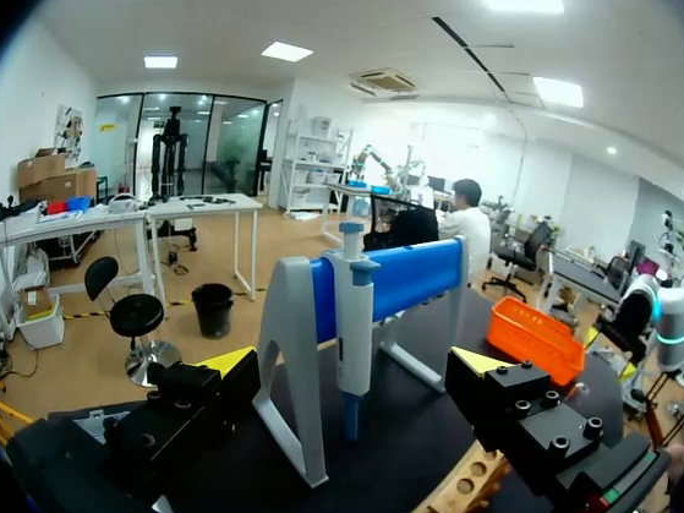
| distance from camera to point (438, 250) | 312 millimetres. |
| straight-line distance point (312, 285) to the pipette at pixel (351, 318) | 38 millimetres. |
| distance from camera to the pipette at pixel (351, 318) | 192 millimetres. |
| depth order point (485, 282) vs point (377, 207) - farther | Point (485, 282). |
